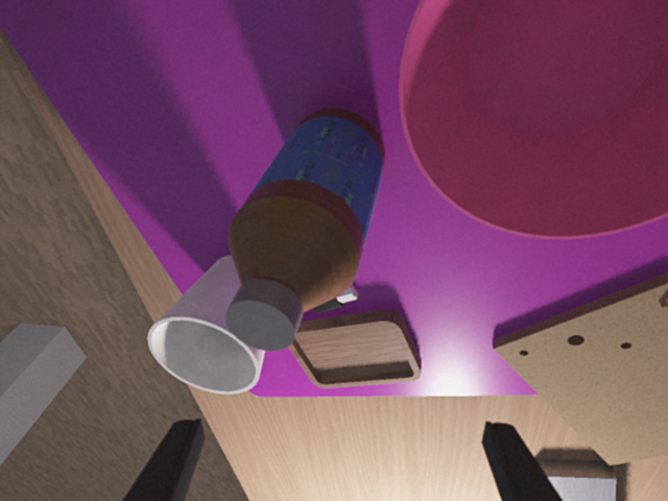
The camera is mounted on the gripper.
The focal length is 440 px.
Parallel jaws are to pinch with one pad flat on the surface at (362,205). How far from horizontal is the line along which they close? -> 0°
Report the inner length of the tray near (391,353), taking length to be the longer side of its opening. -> 10 cm
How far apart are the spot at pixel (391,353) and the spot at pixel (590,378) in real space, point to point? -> 17 cm
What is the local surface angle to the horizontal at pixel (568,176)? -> 63°
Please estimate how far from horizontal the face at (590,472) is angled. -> 89°
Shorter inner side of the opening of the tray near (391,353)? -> 7 cm
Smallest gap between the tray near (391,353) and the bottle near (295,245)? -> 11 cm
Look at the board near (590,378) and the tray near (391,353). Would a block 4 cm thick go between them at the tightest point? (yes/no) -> yes
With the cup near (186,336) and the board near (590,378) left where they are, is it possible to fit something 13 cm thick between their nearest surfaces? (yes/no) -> yes
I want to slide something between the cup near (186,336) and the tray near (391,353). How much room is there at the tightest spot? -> 3 cm
